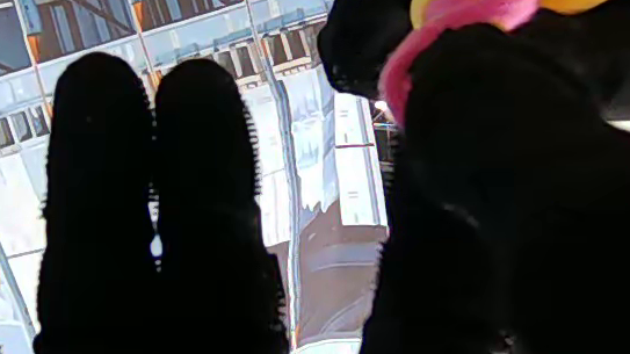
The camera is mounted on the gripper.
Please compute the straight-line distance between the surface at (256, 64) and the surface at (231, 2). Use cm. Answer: approximately 9.3 cm
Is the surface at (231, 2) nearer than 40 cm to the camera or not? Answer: no
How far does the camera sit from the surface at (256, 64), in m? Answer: approximately 0.842 m
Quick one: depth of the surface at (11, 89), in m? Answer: approximately 0.493 m
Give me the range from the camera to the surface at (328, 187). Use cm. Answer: approximately 103.5 cm
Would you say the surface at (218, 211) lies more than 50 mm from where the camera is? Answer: yes
